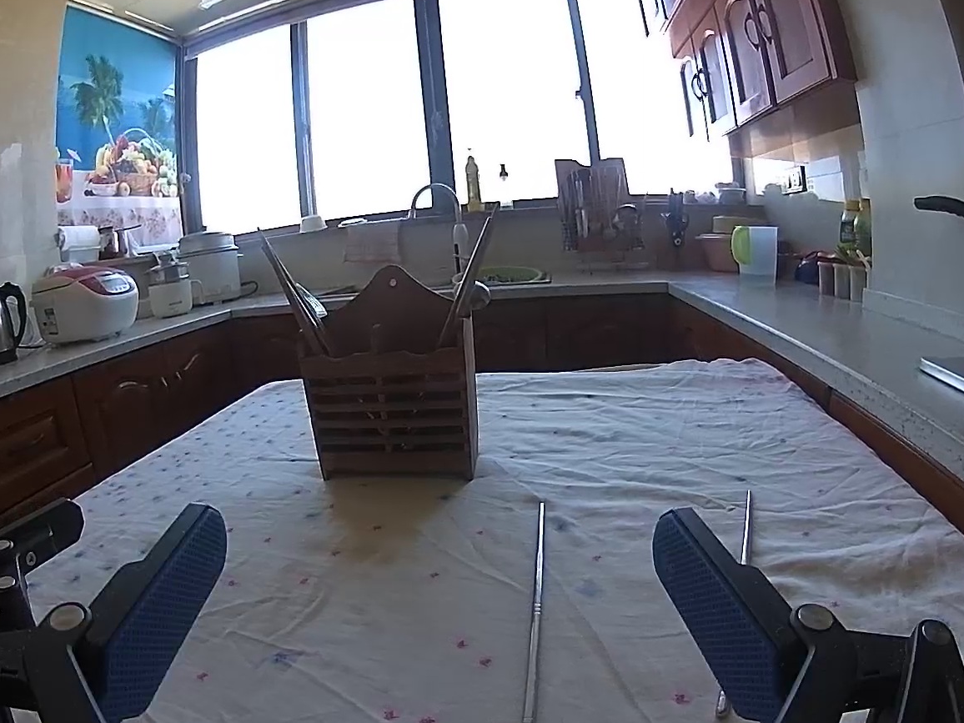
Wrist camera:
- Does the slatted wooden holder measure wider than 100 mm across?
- Yes.
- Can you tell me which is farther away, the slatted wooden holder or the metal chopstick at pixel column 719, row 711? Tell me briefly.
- Looks like the slatted wooden holder.
